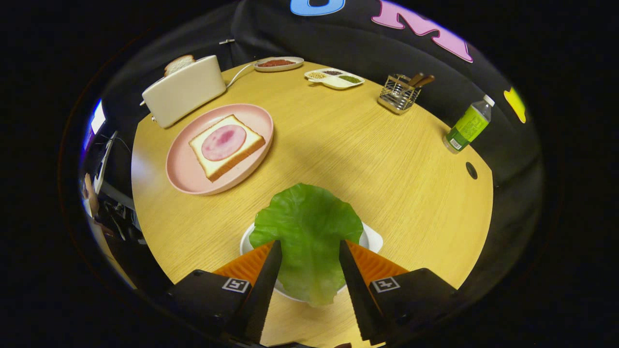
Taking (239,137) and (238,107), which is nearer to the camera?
(239,137)

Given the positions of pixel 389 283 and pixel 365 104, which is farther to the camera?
pixel 365 104

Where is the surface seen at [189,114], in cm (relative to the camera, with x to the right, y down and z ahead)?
(-36.2, -22.1, 31.6)

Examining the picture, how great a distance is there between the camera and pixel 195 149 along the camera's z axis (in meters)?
0.22

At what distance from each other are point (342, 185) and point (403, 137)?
0.19 m

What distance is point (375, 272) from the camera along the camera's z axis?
84 millimetres

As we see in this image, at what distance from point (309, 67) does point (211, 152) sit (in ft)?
1.72

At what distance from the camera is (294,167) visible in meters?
0.24

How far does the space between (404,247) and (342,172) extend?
15.6 cm

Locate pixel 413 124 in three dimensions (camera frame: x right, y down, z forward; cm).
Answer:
(23.8, -15.2, 30.0)

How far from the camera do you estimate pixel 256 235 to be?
0.15m

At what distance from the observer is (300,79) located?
392 mm

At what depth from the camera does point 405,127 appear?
0.959ft

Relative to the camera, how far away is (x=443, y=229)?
18.4cm

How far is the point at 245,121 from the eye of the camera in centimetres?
26.6

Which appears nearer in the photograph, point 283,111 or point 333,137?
point 333,137

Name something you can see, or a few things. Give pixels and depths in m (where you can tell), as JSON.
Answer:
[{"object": "white toaster", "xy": [184, 91]}, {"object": "green bottle", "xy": [469, 125]}, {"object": "divided dish", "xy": [334, 79], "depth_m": 0.367}, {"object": "pink plate", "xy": [184, 169], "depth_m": 0.218}, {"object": "wire utensil holder", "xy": [399, 92]}, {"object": "small white tray", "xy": [374, 238]}]

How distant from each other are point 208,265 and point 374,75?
2.411 ft
